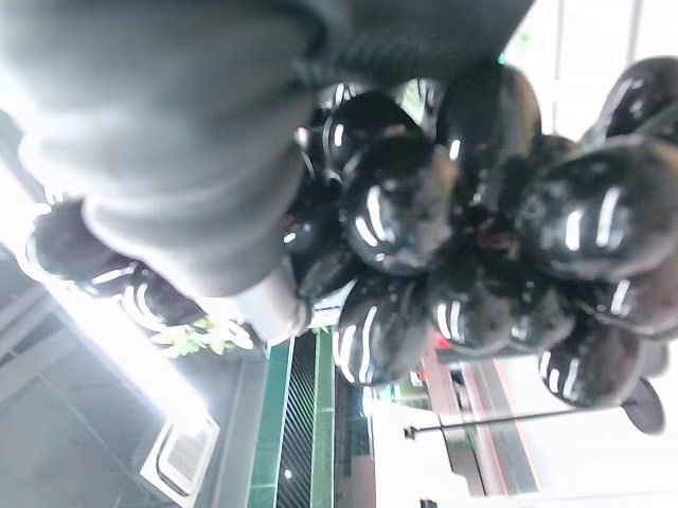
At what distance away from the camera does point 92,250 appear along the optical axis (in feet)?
0.310

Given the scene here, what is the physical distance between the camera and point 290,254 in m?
0.092

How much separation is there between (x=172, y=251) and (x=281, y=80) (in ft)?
0.129

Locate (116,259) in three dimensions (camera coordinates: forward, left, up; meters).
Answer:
(0.098, 0.060, 0.003)

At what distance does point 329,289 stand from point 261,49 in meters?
0.060

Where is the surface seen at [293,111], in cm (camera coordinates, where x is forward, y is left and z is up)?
(6.5, 0.6, 3.0)

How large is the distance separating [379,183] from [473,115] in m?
0.028

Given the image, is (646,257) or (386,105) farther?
(386,105)

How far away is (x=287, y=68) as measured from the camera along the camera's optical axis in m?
0.060

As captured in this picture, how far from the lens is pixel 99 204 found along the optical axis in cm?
6.5

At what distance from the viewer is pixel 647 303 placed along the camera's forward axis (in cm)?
6.9

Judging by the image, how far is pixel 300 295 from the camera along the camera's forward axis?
3.72 inches

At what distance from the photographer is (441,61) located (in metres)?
0.077

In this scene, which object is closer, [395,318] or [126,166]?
[126,166]

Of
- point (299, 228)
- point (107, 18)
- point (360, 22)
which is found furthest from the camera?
point (299, 228)

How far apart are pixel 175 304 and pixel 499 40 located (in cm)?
10.6

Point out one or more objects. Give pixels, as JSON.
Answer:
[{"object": "glossy black grapes", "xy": [456, 242]}]

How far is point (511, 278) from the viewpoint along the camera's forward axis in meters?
0.074
